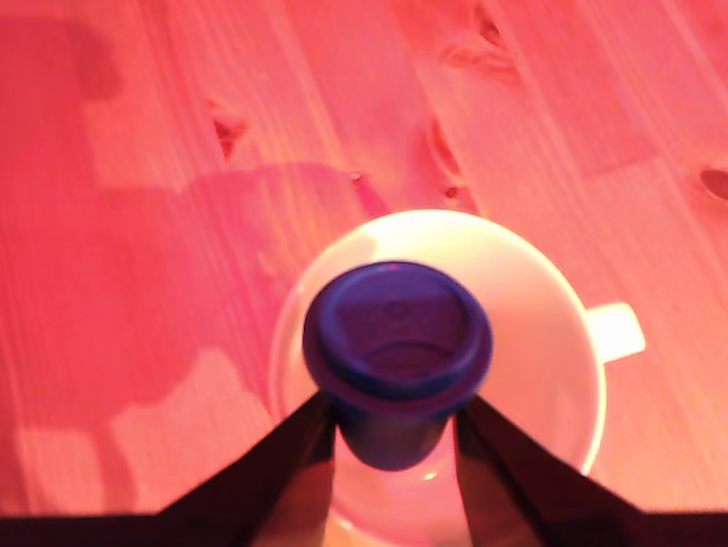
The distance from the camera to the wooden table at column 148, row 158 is twenty-three centimetres.
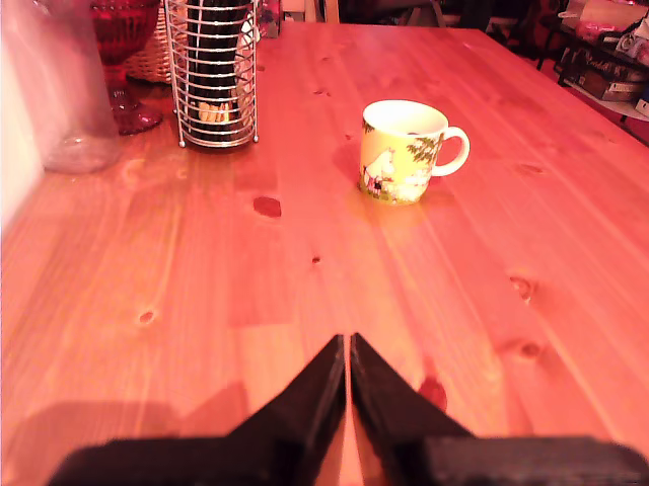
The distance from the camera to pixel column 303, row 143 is fifty-five centimetres.
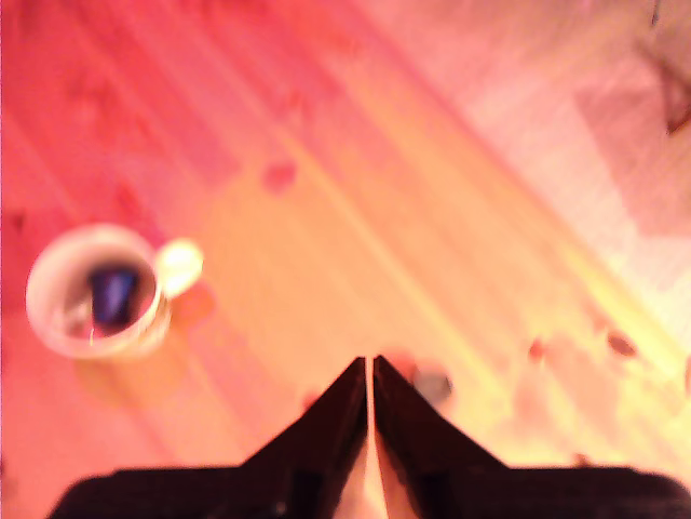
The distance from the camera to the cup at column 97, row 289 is thirty-six centimetres.
